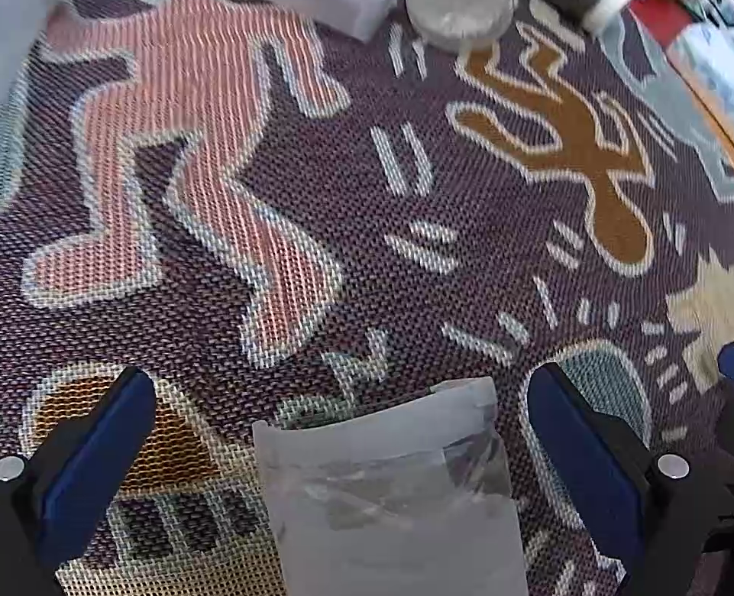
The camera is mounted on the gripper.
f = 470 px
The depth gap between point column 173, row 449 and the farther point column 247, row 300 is 1.0 inches.
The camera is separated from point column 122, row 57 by 7.4 inches.
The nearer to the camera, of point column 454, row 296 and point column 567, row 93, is point column 454, row 296.
